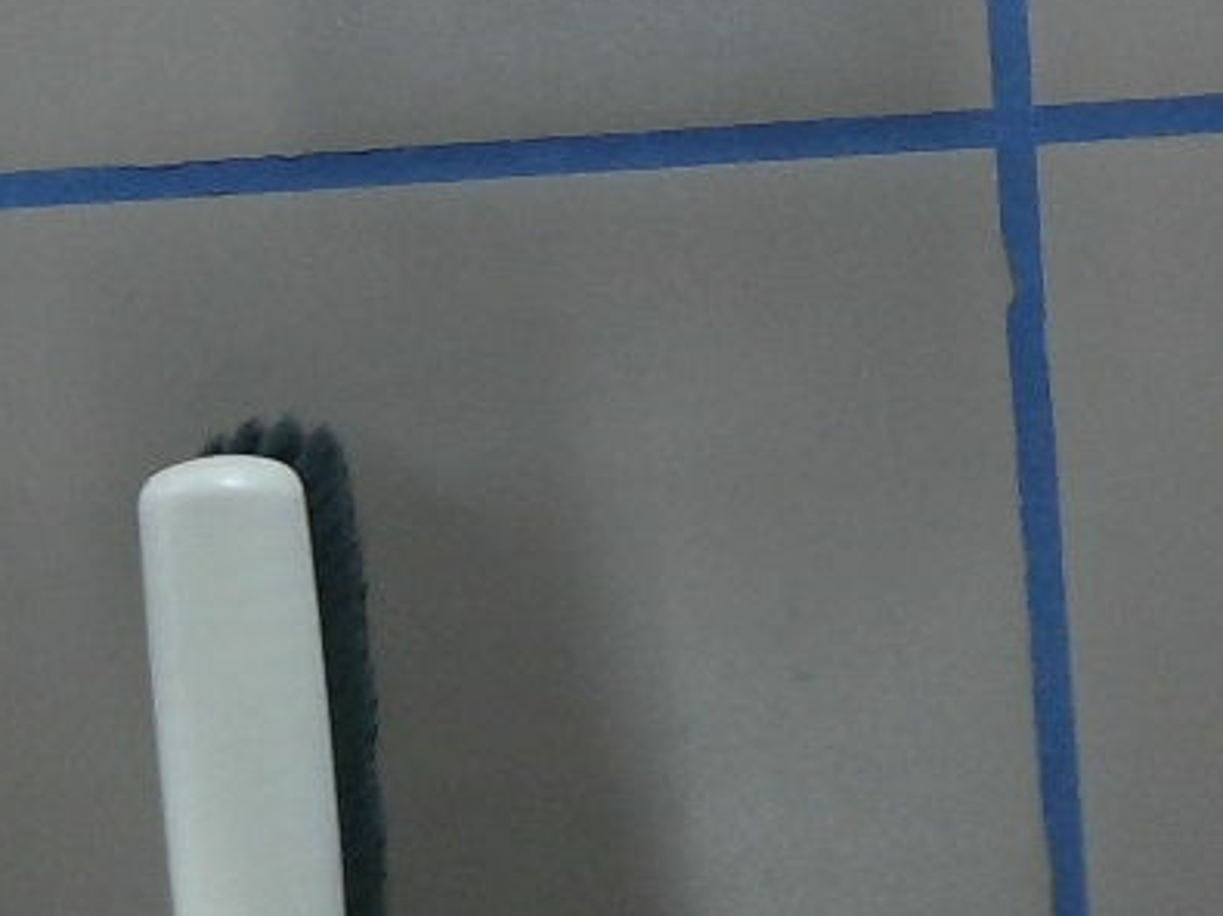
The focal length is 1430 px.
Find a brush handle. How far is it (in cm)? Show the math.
Pixel: (227, 555)
Endpoints: (160, 748), (330, 734)
Size in pixels = sqrt((330 - 160)^2 + (748 - 734)^2) = 171 px
True size: about 3.9 cm
Depth = focal length * true size / size in pixels = 1430 * 3.9 / 171 = 32.6 cm
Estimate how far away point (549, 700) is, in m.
0.375
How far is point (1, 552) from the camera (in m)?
0.389
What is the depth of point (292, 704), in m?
0.332
